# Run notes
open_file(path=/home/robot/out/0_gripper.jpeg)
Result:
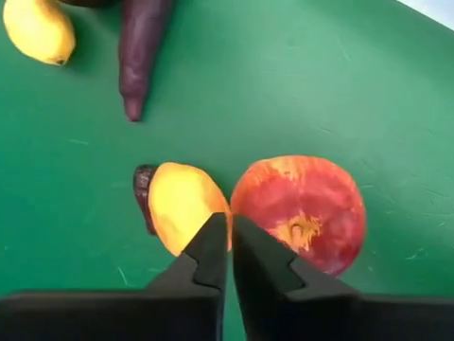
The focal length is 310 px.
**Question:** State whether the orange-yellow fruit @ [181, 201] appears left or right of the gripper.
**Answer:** left

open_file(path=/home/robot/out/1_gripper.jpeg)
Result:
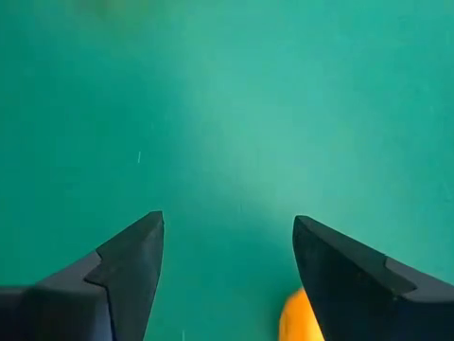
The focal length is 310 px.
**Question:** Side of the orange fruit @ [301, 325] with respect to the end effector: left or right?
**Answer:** right

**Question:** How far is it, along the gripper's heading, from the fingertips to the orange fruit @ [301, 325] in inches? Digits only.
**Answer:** 2.1

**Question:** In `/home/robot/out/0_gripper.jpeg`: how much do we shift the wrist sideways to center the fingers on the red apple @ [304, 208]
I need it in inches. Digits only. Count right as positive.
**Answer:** 1.5

